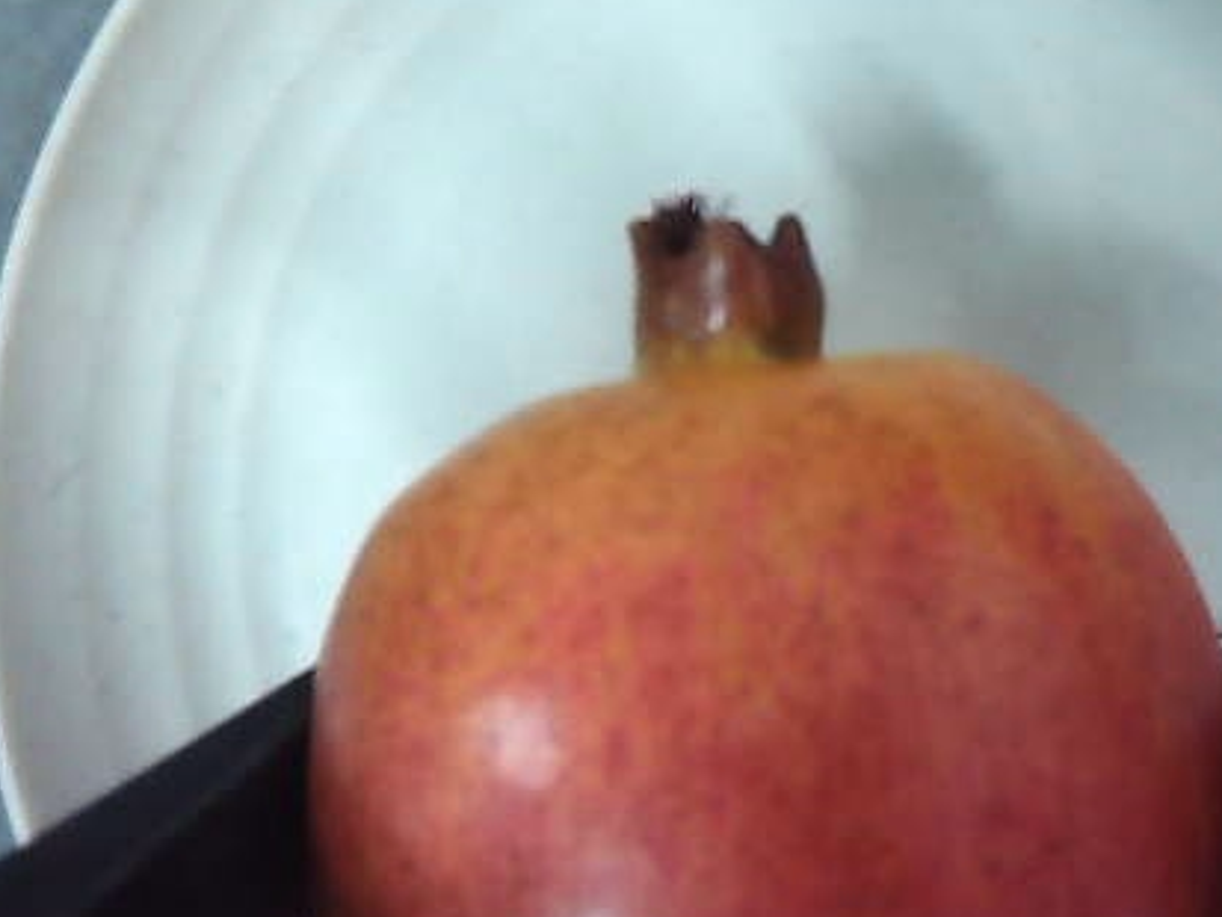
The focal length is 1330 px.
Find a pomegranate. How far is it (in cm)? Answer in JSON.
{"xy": [773, 696], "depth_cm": 8.4}
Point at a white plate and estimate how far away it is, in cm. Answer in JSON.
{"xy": [1193, 45], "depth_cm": 14.3}
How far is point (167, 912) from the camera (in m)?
0.092
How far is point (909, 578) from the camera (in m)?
0.088
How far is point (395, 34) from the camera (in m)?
0.160
